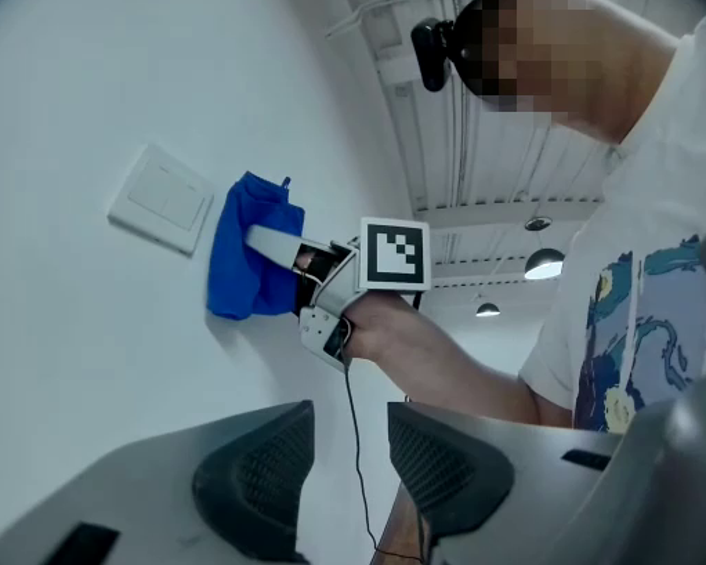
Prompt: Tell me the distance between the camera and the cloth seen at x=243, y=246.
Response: 0.206 metres.

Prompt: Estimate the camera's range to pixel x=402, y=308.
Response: 0.190 metres.

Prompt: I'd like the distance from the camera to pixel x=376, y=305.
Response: 0.187 metres.

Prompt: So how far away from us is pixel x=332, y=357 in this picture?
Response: 0.190 metres.

